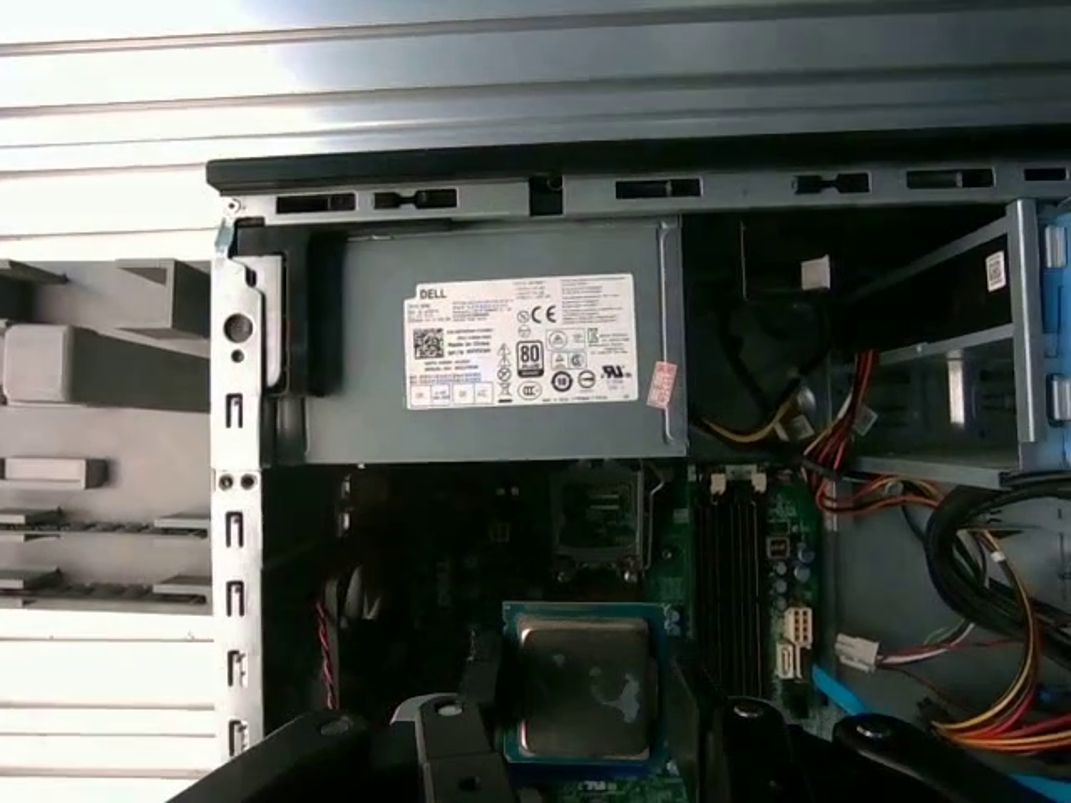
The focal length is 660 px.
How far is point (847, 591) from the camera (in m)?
0.361
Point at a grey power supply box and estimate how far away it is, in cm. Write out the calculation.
Position in the image: (499, 342)
Endpoints: (343, 344), (683, 337)
Apparent span = sqrt((683 - 343)**2 + (344 - 337)**2) = 340 px
Actual span ~ 11.4 cm
Distance = focal length * actual span / apparent span = 660 * 11.4 / 340 = 22.1 cm
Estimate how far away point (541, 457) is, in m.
0.221
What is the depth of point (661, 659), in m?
0.151
